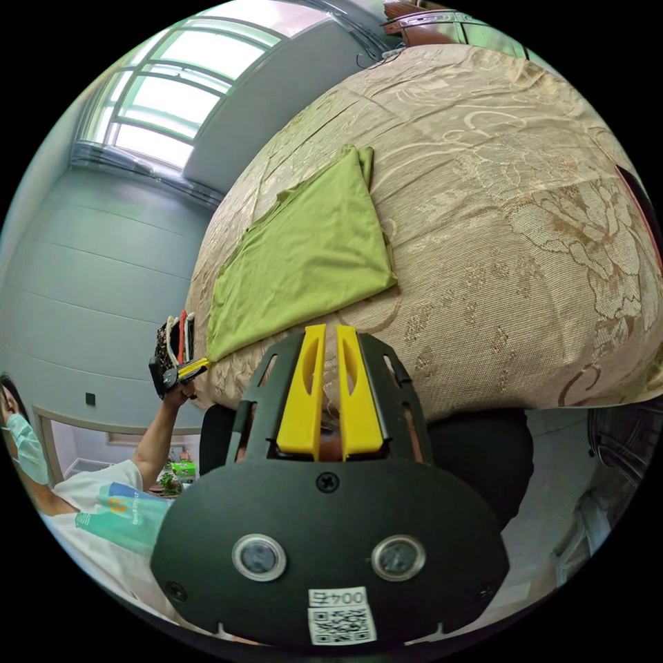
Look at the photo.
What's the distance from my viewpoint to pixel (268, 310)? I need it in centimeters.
38.3 cm
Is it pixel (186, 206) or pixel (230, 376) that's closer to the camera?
Pixel (230, 376)
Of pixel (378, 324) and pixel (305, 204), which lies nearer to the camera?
Pixel (378, 324)
